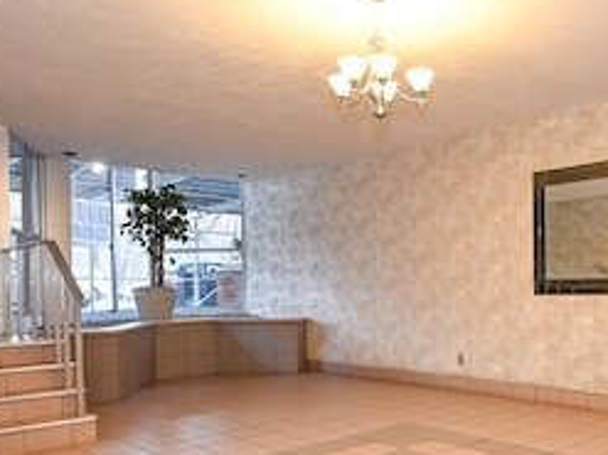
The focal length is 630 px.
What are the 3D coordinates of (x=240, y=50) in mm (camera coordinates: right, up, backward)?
(-356, 1213, -4848)

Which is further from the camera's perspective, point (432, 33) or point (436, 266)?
point (436, 266)

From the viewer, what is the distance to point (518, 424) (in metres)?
4.96

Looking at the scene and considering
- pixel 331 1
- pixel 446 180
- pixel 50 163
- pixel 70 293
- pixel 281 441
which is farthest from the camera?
pixel 50 163

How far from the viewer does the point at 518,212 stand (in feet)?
20.2

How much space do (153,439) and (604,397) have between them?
12.6 ft

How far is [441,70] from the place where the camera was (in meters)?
4.91

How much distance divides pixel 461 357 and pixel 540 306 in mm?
1243

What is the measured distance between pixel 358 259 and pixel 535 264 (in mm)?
2883

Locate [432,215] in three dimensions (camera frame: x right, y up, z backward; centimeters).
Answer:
(153, 14, -723)

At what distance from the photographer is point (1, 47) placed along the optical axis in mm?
5210

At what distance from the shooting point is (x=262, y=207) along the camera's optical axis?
10.4 meters

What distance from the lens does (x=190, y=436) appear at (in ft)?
17.6

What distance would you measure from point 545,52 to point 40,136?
572 centimetres

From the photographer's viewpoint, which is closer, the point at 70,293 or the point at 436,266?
the point at 70,293

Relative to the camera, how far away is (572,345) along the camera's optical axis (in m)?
5.48

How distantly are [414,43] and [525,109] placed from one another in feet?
6.29

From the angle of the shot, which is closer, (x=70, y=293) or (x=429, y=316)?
(x=70, y=293)

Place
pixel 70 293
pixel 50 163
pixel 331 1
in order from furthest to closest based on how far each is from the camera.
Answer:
pixel 50 163
pixel 70 293
pixel 331 1

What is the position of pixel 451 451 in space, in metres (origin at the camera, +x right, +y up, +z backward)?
(1.07, -1.63, -4.31)

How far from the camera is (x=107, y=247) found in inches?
411

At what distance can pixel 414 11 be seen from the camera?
389cm

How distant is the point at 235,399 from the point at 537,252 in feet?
11.8
